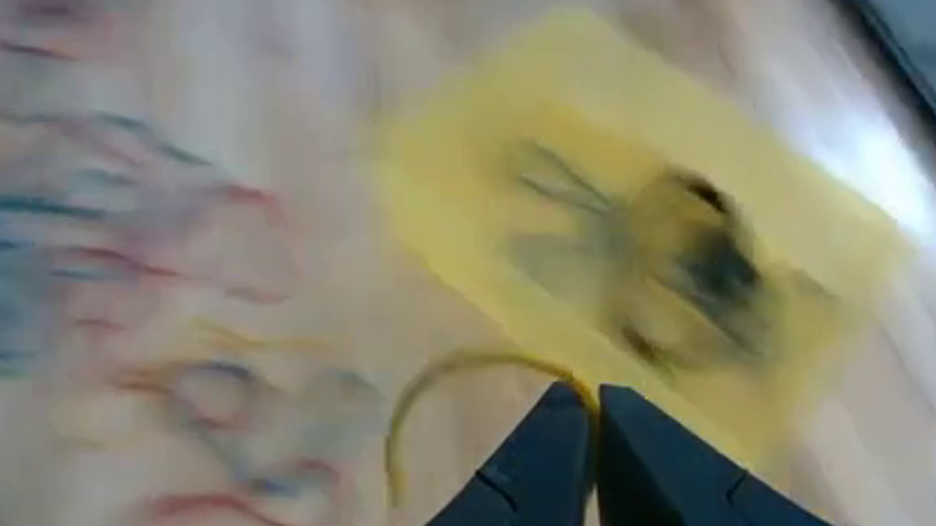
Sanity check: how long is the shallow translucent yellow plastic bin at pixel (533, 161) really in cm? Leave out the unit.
27.4
